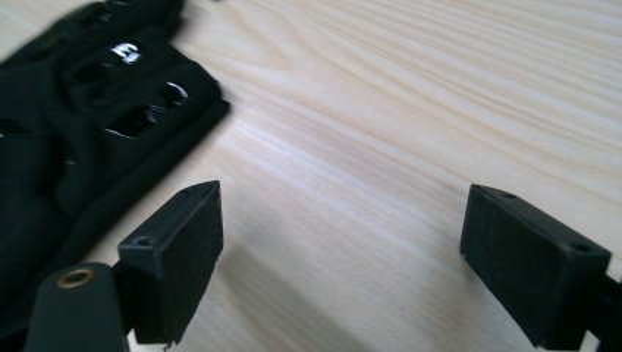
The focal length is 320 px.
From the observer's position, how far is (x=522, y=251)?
6.7 cm

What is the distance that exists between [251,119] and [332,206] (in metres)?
0.050

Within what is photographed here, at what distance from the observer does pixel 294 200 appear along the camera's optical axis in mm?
115

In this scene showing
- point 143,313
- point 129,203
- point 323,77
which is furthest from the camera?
point 323,77

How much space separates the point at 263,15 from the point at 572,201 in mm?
157

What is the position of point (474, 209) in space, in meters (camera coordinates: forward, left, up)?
(0.083, -0.043, -0.009)

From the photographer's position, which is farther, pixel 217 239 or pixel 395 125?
pixel 395 125

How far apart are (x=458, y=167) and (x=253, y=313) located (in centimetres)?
8.8

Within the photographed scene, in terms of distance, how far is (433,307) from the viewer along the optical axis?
9.7 cm

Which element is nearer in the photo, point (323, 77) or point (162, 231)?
point (162, 231)

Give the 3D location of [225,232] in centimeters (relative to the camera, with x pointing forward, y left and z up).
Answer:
(11.0, 2.9, -2.0)

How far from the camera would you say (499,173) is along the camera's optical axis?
117mm

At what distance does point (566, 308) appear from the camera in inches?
2.34

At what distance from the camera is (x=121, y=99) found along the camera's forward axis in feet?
0.389

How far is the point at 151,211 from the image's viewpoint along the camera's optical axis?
0.114 metres

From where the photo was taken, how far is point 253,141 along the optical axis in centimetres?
12.7

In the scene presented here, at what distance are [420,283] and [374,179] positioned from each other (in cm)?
3.9

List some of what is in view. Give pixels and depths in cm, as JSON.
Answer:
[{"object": "glove", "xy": [88, 110], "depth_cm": 11.4}]
